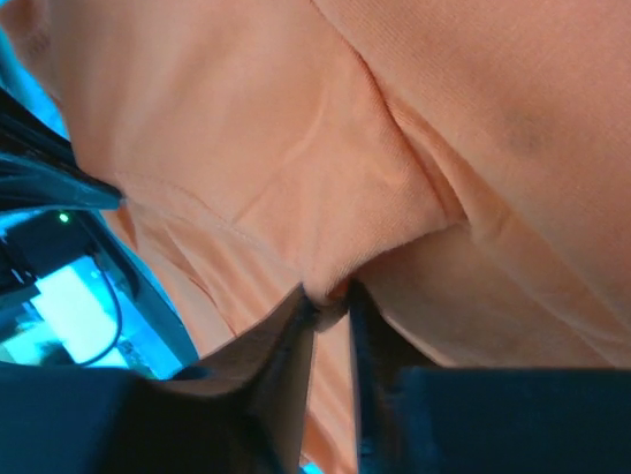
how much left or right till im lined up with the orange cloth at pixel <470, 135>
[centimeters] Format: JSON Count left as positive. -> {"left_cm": -2.9}
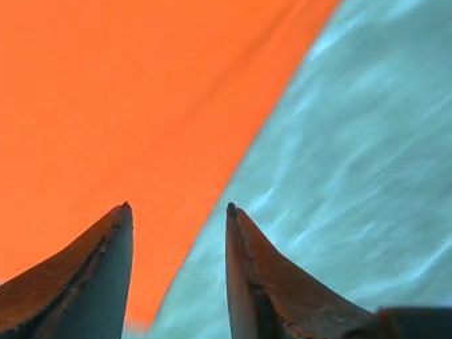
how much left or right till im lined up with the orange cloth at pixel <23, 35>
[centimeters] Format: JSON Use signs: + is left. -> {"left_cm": 8.0}
